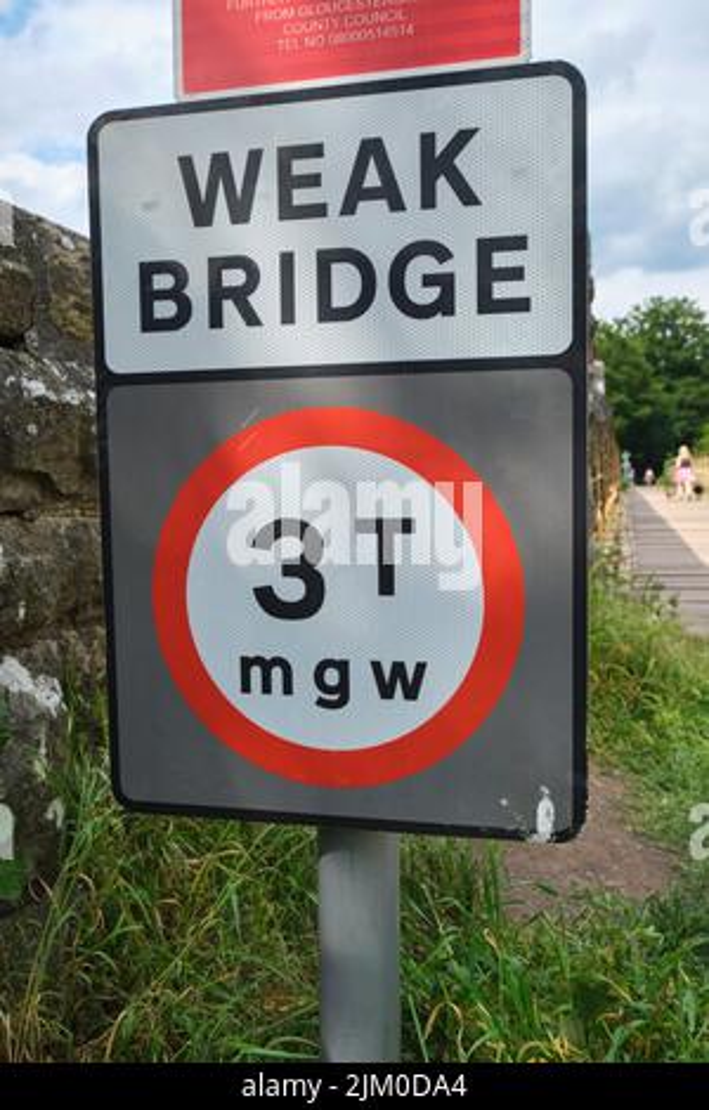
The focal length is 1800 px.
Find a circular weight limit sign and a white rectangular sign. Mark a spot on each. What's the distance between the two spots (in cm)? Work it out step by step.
Circular weight limit sign: pixel (339, 598), depth ≈ 215.0 cm
White rectangular sign: pixel (341, 225), depth ≈ 213.5 cm
Gap across the image ≈ 44.3 cm
Depth gap = 215.0 − 213.5 = 1.5 cm
Straight-line distance = √(gap across the image² + depth gap²) = √(44.3² + 1.5²) = 44.3 cm
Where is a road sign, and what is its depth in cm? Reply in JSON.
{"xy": [346, 454], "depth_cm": 213.8}
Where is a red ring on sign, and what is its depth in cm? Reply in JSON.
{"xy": [490, 565], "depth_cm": 209.4}
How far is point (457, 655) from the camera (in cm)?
212.3
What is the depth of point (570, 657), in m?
2.081
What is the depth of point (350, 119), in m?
2.123
